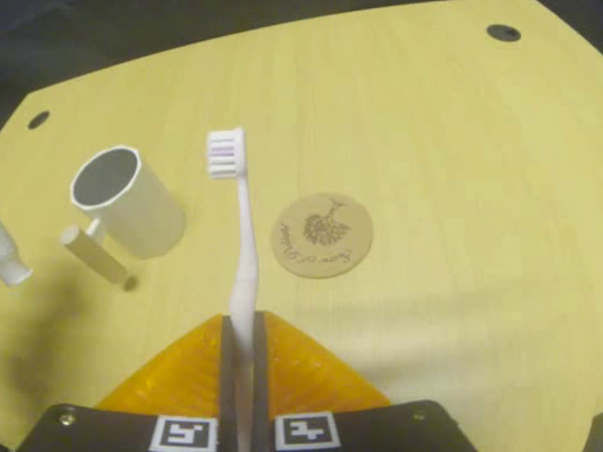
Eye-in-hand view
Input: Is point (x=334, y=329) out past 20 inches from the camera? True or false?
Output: False.
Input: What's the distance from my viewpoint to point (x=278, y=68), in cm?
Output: 51.2 centimeters.
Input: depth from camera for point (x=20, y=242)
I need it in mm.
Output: 396 millimeters.
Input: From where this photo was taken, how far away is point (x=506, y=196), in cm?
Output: 31.4 centimeters.
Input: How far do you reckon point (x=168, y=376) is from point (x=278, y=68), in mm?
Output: 518 millimeters.
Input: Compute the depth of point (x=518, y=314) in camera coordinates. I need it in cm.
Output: 25.2 centimeters.
